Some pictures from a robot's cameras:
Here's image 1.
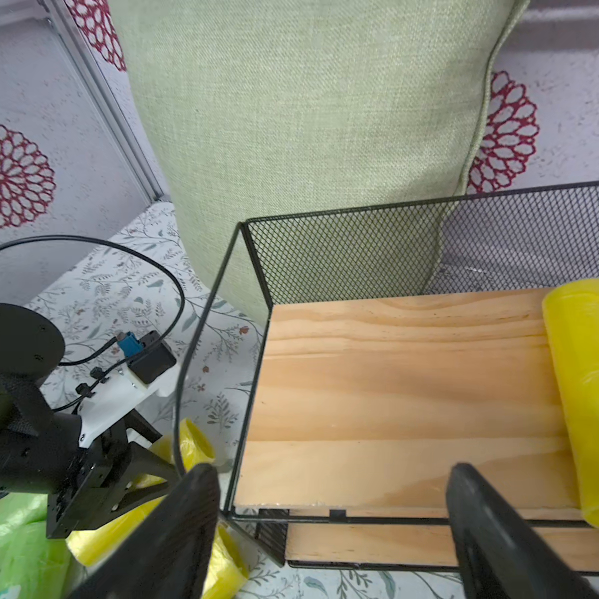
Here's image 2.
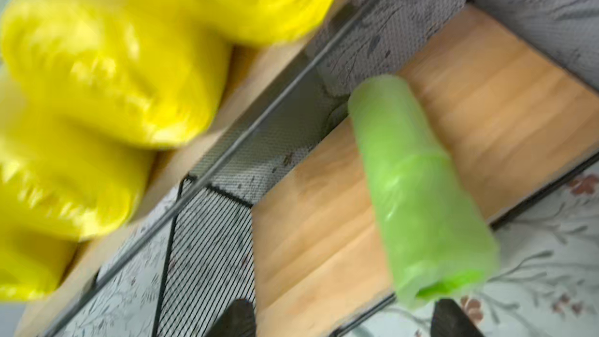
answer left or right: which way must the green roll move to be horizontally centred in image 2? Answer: Left
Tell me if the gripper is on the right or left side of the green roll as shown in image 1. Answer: Right
